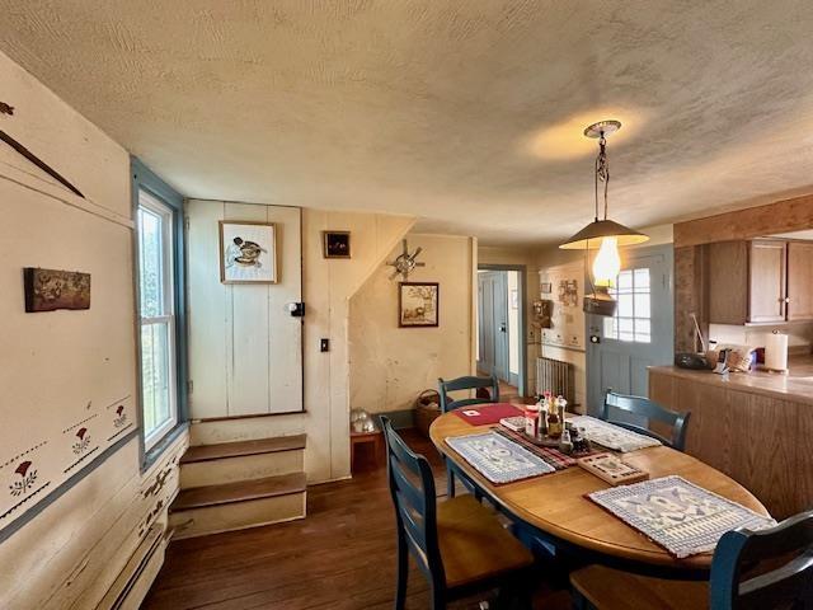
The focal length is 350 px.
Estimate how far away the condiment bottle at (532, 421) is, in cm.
174.5
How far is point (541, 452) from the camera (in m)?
1.528
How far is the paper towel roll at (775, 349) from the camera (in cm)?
283.4
